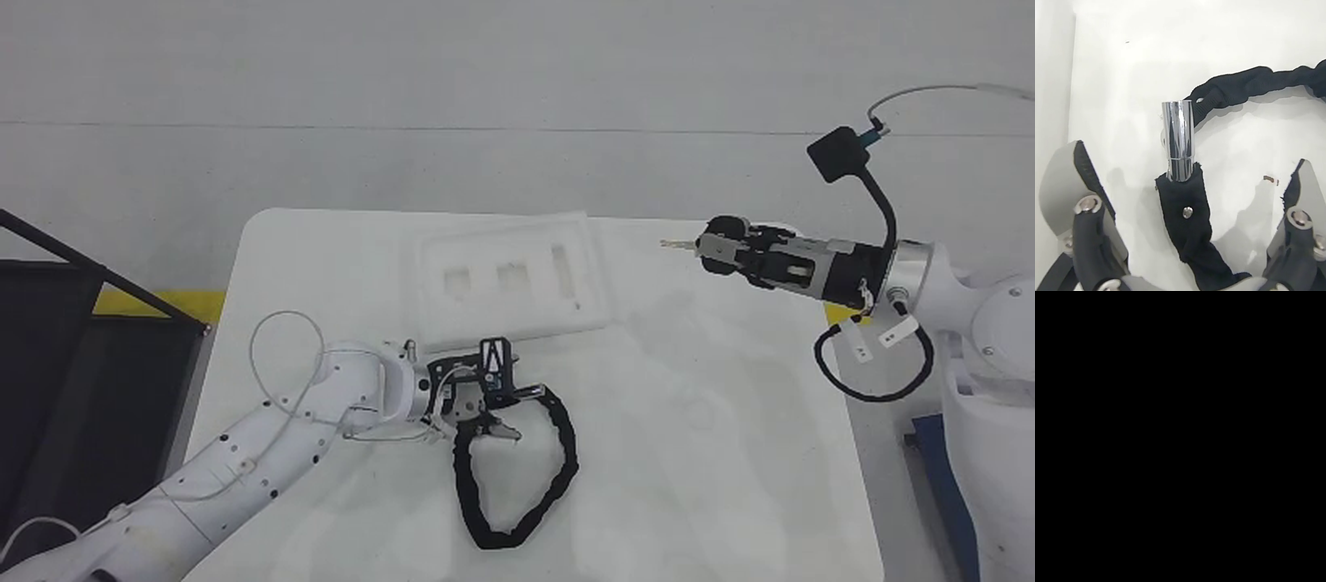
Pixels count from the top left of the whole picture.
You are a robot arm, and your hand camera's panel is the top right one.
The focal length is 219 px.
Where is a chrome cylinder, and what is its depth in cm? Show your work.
Location: (1177, 136)
Endpoints: (1177, 101), (1179, 181)
Apparent size = √((1179 - 1177)² + (181 - 101)²) = 80 px
True size ≈ 4.7 cm
Distance = focal length · true size / apparent size = 219 · 4.7 / 80 = 12.9 cm
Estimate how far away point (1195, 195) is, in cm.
13.3
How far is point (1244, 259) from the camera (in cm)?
14.3
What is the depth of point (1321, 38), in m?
0.19
